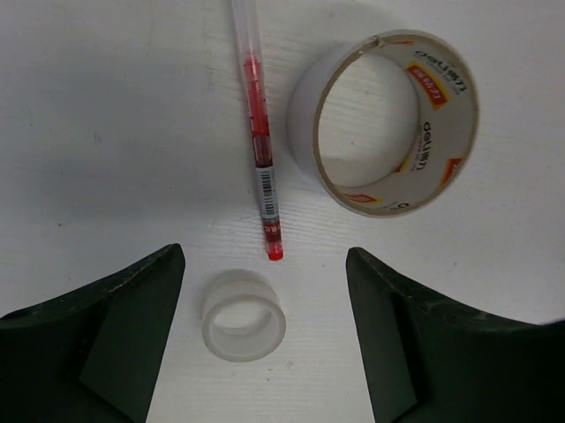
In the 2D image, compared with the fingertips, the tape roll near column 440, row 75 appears higher.
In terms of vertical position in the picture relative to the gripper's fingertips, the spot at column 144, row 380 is further down.
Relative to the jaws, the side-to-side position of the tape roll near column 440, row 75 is 84 mm right.
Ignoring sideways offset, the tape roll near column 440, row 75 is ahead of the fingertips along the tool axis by 76 mm.
